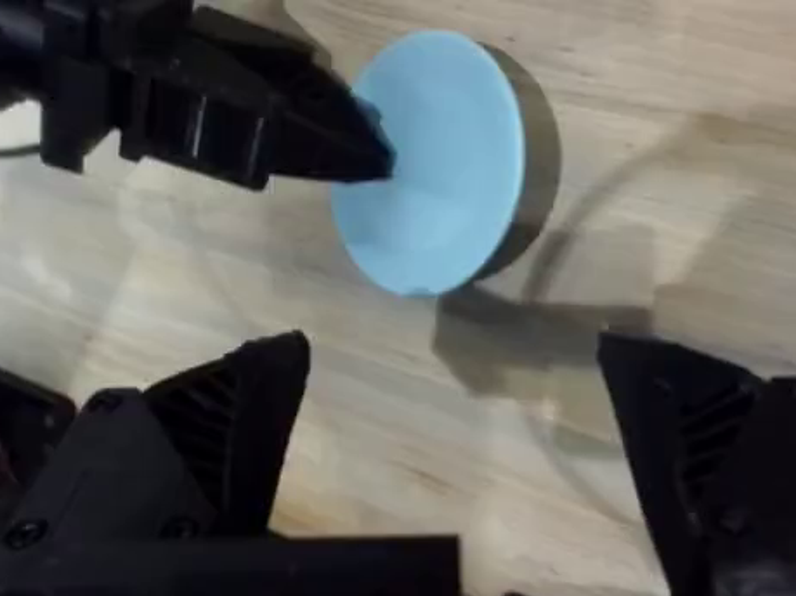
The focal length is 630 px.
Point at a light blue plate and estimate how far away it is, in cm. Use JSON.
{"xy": [425, 222], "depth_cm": 30.1}
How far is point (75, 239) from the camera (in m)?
0.387
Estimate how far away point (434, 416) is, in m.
0.329
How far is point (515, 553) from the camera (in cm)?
32.9
